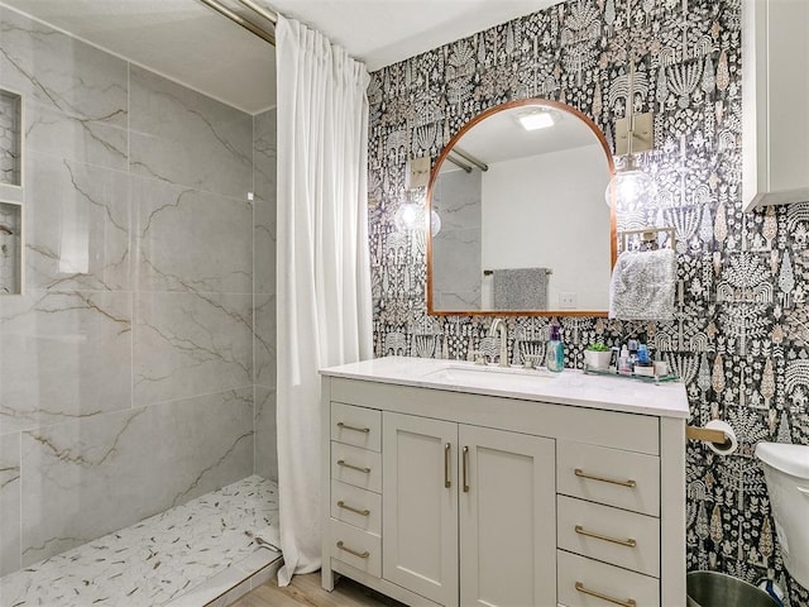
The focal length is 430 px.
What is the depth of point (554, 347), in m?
1.757
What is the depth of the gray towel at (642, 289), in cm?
155.0
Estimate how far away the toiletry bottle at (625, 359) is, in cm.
161.3
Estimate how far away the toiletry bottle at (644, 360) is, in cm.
156.0
